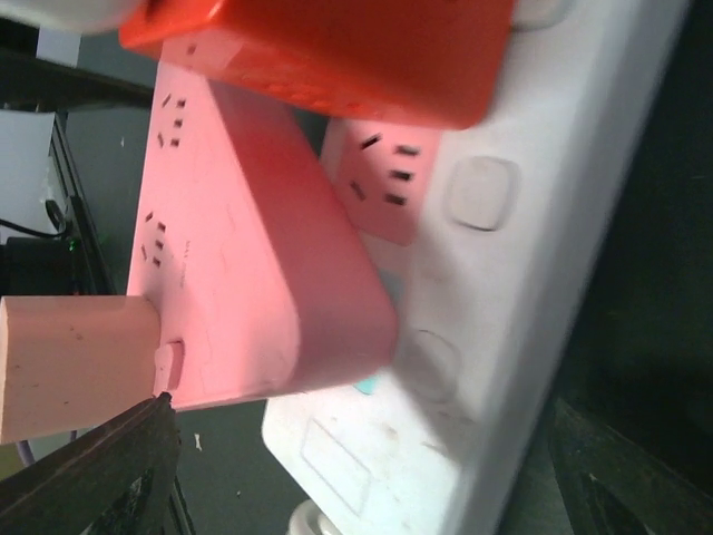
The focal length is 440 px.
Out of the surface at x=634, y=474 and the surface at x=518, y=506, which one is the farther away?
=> the surface at x=518, y=506
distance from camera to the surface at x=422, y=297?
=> 10.6 cm
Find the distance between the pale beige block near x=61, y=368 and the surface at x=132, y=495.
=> 7.8 cm
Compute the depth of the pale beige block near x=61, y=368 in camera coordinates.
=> 14.4 cm
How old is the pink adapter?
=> Can't tell from the photo.
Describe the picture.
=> A close-up, tilted view shows a long white power strip with pink socket areas, a pink wedge-shaped adapter with socket slots, a red-orange block and a pale peach block, against a dark background.
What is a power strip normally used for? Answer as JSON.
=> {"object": "power strip", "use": "supplying electricity to several plugged-in devices"}
